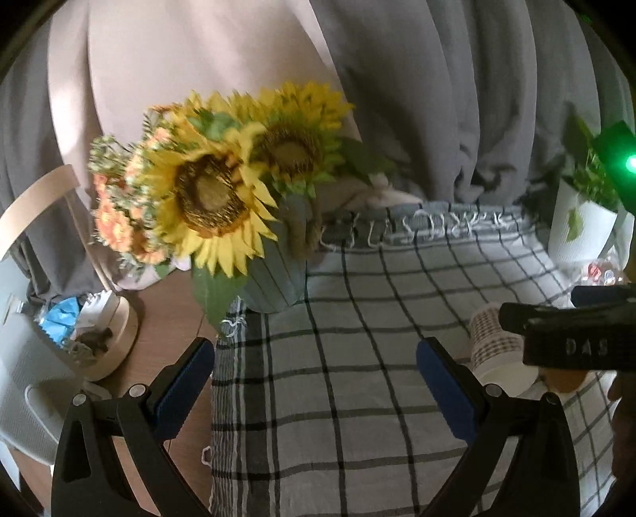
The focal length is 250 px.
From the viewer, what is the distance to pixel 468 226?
379 mm

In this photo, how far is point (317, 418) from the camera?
201 mm

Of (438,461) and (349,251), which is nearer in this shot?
(438,461)

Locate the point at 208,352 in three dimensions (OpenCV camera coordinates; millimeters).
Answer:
(-48, 37, 98)

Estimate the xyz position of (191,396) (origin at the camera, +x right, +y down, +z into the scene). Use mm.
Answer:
(-49, 50, 79)

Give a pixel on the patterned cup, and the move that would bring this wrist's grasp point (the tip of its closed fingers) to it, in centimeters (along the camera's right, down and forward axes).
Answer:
(493, 342), offset (16.3, 3.1, 4.2)

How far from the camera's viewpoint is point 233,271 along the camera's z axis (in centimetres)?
16.1

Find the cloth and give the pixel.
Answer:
(358, 358)

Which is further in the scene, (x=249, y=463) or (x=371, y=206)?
(x=371, y=206)

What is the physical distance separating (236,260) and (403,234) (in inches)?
12.41

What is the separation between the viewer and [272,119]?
0.485 feet

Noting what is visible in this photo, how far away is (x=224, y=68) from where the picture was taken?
0.235m

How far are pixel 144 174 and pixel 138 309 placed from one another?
1.160ft

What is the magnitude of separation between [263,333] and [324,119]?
0.247 meters

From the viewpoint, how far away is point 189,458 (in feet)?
0.565

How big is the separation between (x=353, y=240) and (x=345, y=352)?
0.641 feet

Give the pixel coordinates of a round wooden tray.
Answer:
(127,333)

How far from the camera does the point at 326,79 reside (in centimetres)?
25.9

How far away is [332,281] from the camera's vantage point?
34.7cm

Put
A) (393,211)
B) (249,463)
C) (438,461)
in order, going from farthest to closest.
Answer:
(393,211) > (249,463) > (438,461)
